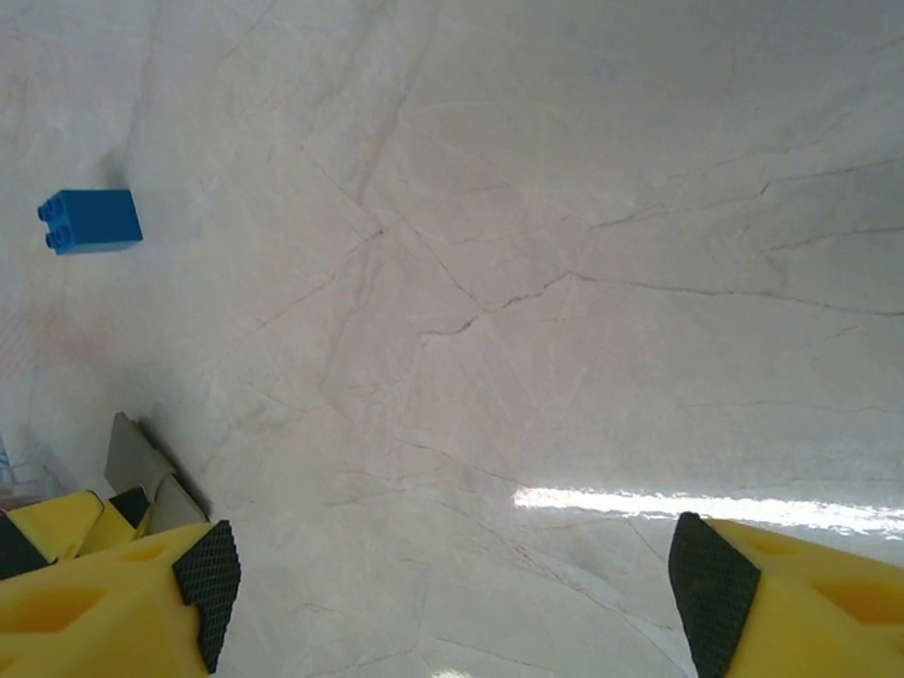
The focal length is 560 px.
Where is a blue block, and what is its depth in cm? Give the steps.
Pixel: (92, 222)
Opposite edges: (86, 190), (93, 250)
Size in pixels = sqrt((93 - 86)^2 + (250 - 190)^2) = 60 px
Real size: about 3.5 cm
Depth = focal length * real size / size in pixels = 560 * 3.5 / 60 = 32.7 cm
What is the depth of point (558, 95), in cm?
17.3
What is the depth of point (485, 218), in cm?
19.7
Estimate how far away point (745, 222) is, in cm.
15.0
